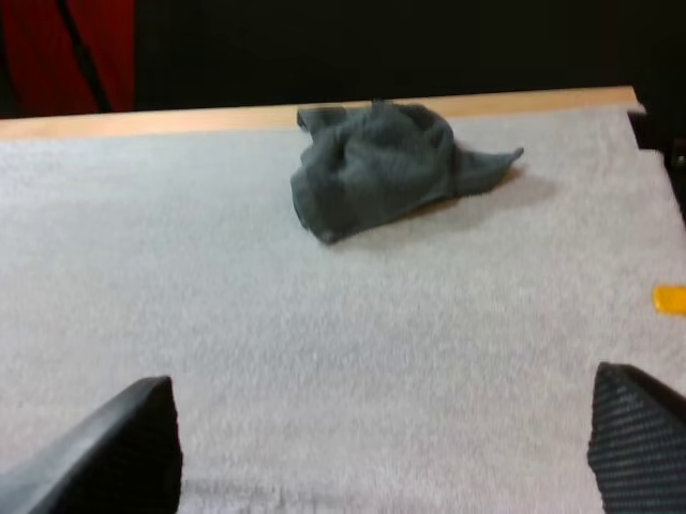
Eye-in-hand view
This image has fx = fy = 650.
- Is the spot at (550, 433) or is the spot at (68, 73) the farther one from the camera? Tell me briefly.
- The farther one is the spot at (68, 73).
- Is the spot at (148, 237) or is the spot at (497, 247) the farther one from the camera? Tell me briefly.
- The farther one is the spot at (148, 237).
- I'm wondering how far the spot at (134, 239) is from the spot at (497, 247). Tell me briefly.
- roughly 0.343 metres
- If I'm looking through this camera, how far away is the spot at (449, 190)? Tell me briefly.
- About 0.589 metres from the camera.
